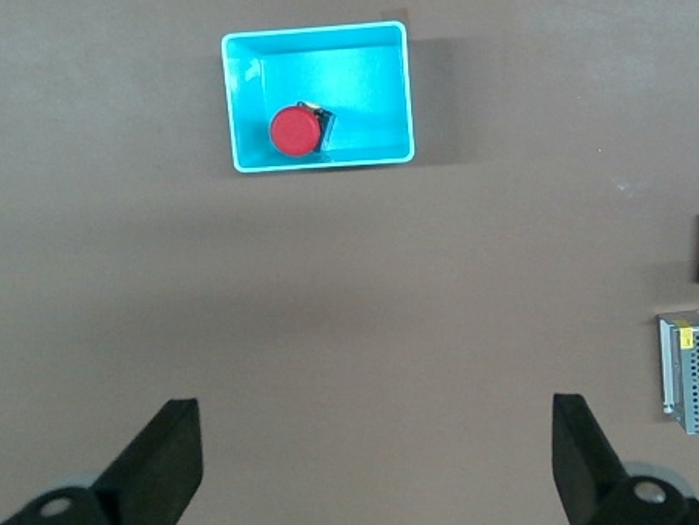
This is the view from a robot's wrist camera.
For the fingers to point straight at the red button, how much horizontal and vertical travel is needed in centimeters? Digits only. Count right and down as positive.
-8.6, -8.0

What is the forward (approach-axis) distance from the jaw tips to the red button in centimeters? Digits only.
31.1

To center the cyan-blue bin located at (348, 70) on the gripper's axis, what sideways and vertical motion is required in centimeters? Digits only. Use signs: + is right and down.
-5.2, -13.2

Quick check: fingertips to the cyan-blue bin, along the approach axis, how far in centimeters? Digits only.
38.5

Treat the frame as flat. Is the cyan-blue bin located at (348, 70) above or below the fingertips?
above

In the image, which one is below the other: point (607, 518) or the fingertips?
point (607, 518)

